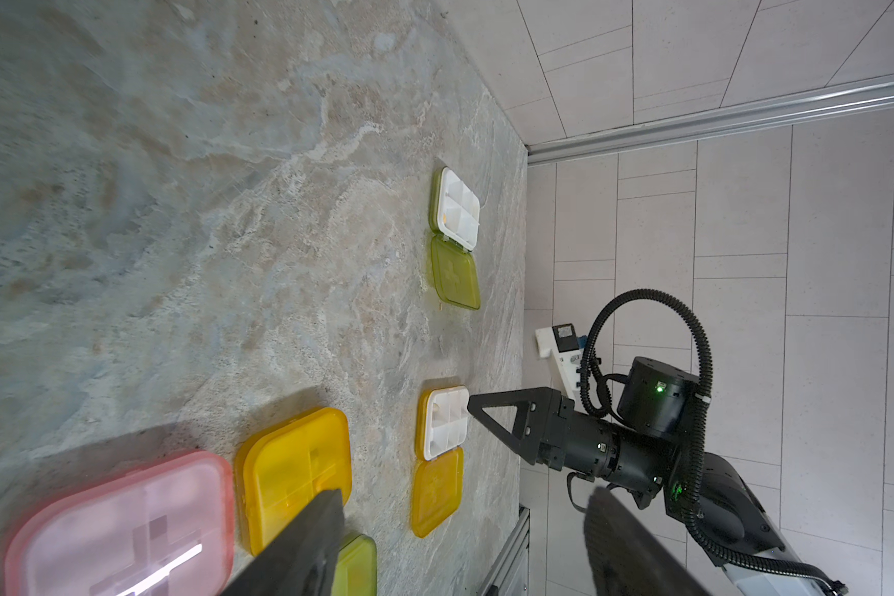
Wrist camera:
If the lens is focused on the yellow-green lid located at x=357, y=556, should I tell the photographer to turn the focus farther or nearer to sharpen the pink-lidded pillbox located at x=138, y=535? nearer
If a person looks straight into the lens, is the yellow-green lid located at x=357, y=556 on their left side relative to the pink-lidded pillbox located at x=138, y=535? yes
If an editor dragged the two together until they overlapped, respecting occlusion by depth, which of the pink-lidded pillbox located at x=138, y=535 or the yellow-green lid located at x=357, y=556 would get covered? the yellow-green lid
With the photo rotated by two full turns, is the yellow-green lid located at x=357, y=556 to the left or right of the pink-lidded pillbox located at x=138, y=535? right
